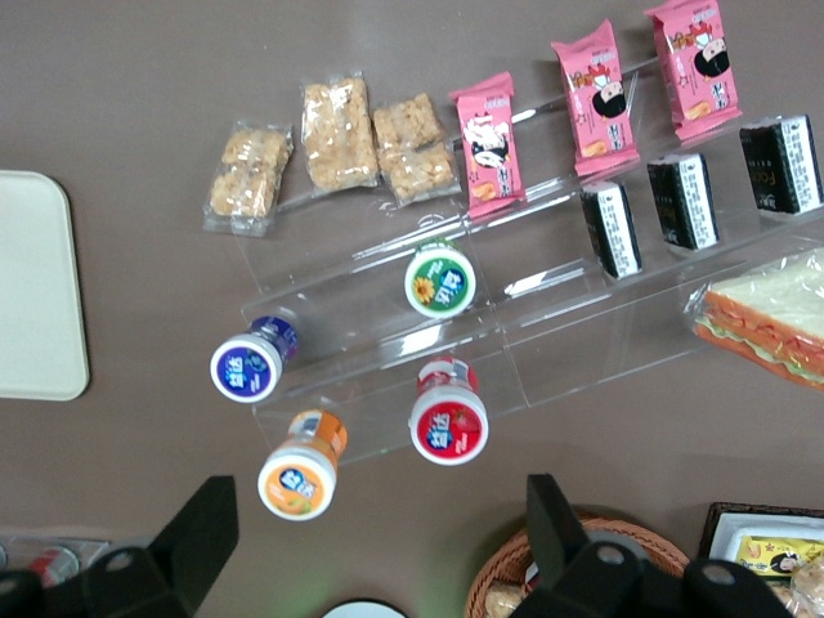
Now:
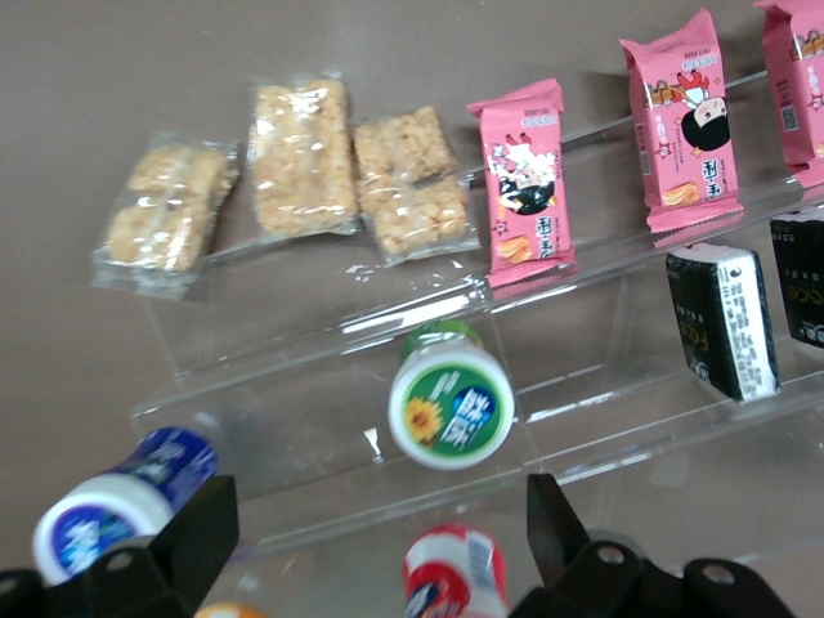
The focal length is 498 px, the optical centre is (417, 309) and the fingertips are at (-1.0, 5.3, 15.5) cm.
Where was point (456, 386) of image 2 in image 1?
[441, 269]
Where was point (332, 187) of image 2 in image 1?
[360, 154]
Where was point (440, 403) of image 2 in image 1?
[433, 280]
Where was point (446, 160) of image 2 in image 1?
[436, 131]
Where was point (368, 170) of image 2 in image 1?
[384, 141]
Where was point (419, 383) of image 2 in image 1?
[420, 268]
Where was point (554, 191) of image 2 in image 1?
[508, 150]
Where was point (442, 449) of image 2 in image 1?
[435, 307]
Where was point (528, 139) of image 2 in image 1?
[489, 116]
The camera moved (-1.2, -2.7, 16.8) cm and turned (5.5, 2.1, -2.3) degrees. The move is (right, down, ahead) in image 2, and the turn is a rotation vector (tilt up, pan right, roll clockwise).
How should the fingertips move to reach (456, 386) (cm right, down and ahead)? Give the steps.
In image 1: (441, 269)
Lens distortion: small
Corrected for the turn = (441, 269) rotated by (-5.5, -2.1, 2.3) degrees = (423, 318)
Parallax in y = 318 - 386 = -68 px
Pixels from centre = 318 - 309 = 9 px
Depth = (focal length * move down - pixels from centre * move ahead) / parallax = (498 * (-2.7) - 9 * 16.8) / (-68) = (-1344.6 - 151.2) / (-68) = -1495.8 / (-68) = 22.0 cm
Right of the camera = (x - centre x) * depth / focal length = (456 - 417) * 22.0 / 498 = 1.7 cm
Down from the camera = (y - centre y) * depth / focal length = (386 - 309) * 22.0 / 498 = 3.4 cm
From the fingertips = (right, down, depth) - fingertips = (1.7, 3.4, 22.0) - (-1.0, 5.3, 15.5) = (2.7, -1.9, 6.5) cm
Between the fingers? no
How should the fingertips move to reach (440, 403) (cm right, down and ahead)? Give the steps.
In image 1: (433, 280)
Lens distortion: small
Corrected for the turn = (433, 280) rotated by (-5.5, -2.1, 2.3) degrees = (415, 328)
Parallax in y = 328 - 403 = -75 px
Pixels from centre = 328 - 309 = 19 px
Depth = (focal length * move down - pixels from centre * move ahead) / parallax = (498 * (-2.7) - 19 * 16.8) / (-75) = (-1344.6 - 319.2) / (-75) = -1663.8 / (-75) = 22.2 cm
Right of the camera = (x - centre x) * depth / focal length = (440 - 417) * 22.2 / 498 = 1.0 cm
Down from the camera = (y - centre y) * depth / focal length = (403 - 309) * 22.2 / 498 = 4.2 cm
From the fingertips = (right, down, depth) - fingertips = (1.0, 4.2, 22.2) - (-1.0, 5.3, 15.5) = (2.0, -1.1, 6.7) cm
Between the fingers? no
